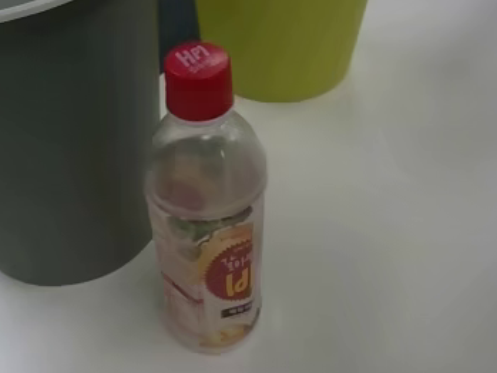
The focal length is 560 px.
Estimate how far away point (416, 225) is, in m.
0.456
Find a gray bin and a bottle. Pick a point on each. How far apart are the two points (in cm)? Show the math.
Gray bin: pixel (20, 41), depth ≈ 26.0 cm
Bottle: pixel (205, 184), depth ≈ 27.2 cm
Difference across the image ≈ 10.8 cm
Depth difference = 27.2 − 26.0 = 1.2 cm
Total distance = √(difference across the image² + depth difference²) = √(10.8² + 1.2²) = 10.9 cm
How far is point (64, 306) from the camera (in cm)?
42.4
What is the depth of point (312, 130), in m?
0.538
